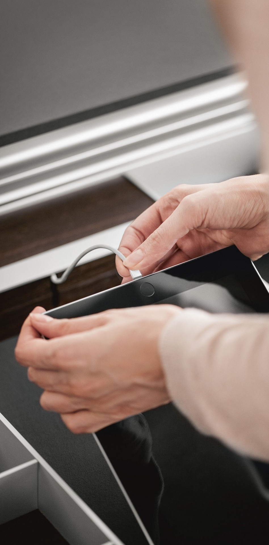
Measured from the camera, the white charging cable is five hundred eighty-six millimetres away.
